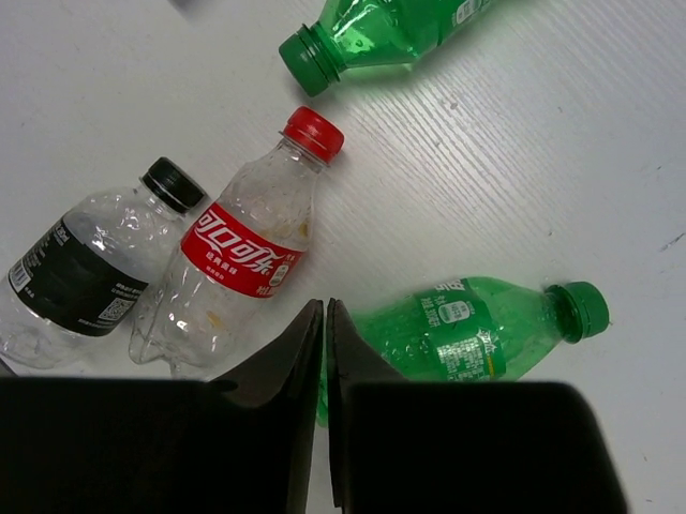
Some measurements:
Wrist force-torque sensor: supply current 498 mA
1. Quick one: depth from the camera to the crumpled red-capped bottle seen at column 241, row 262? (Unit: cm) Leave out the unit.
20
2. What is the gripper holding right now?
Nothing, it seems
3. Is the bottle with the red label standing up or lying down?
The bottle with the red label is lying on its side.
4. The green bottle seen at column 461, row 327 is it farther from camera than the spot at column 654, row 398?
no
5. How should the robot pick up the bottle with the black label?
Grip it gently around the middle, since thin plastic can buckle if squeezed too hard.
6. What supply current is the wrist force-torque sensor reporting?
The wrist force-torque sensor reports a supply current of 498 mA.
